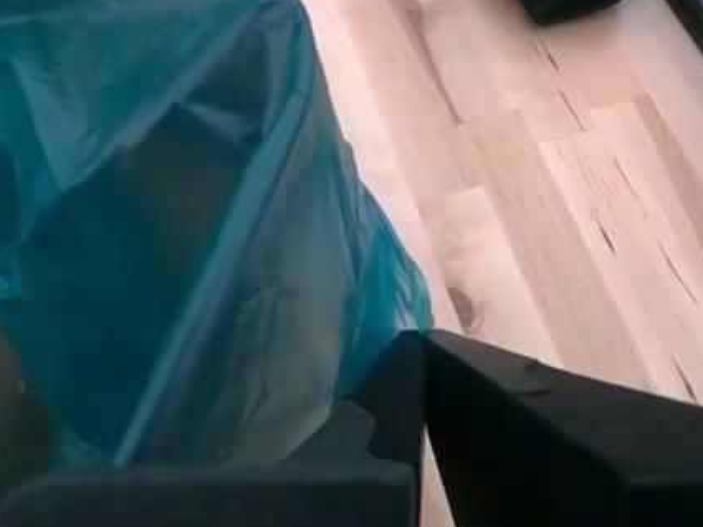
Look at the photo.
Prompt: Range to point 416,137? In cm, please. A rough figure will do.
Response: 34 cm.

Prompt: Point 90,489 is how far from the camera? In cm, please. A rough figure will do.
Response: 4 cm.

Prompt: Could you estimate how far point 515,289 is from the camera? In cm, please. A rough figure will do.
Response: 30 cm.

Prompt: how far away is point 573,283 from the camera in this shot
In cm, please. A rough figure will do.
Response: 30 cm.

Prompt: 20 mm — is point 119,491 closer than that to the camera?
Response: No.

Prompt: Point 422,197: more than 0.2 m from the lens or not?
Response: Yes.

